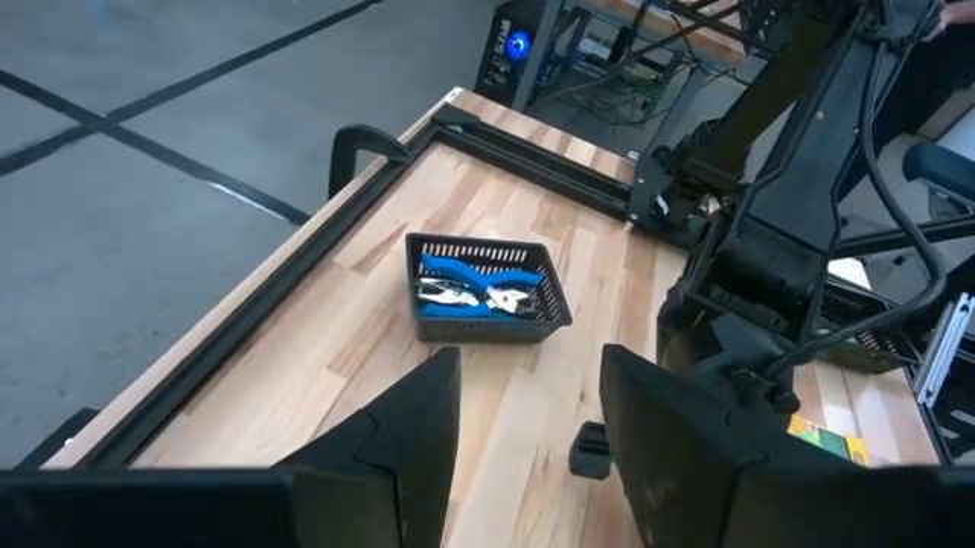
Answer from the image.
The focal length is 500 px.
[request] Along the gripper's axis, how far is the scissors seen at column 476, row 294 ahead of the jaws in cm? Return JSON.
[reply] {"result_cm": 37.6}
[request] Could you work out how far sideways the hand has to go to line up with the scissors seen at column 476, row 294 in cm? Return JSON. Positive means left.
[reply] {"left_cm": 2.7}
